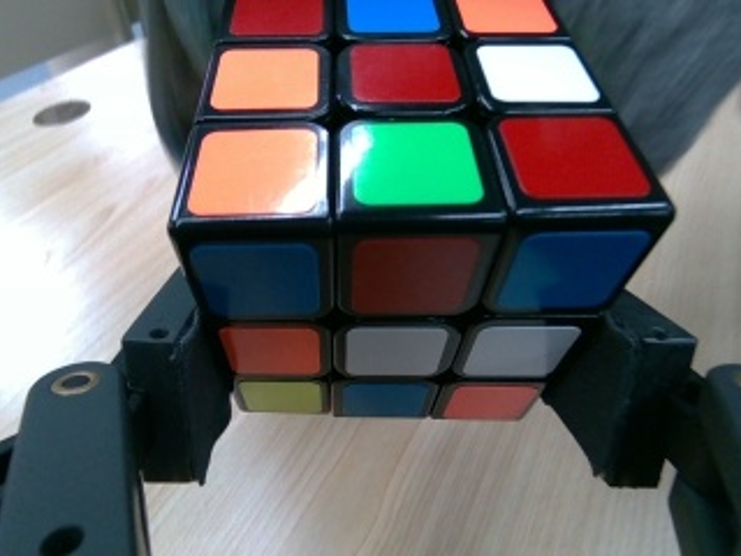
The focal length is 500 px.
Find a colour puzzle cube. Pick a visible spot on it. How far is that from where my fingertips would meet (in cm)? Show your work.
Where the fingertips would meet: at (371, 311), depth ≈ 11.4 cm
Colour puzzle cube: at (422, 211), depth ≈ 6.4 cm
Forward = object depth - fingertip depth = 6.4 - 11.4 = -5.0 cm
Right of the fingertips ≈ 0.2 cm
Down from the fingertips ≈ -1.6 cm
Straight-line distance = √(forward² + right² + down²) = √((-5.0)² + 0.2² + (-1.6)²) = 5.3 cm
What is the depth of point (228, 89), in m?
0.077
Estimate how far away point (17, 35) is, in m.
1.461
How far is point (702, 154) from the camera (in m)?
0.317
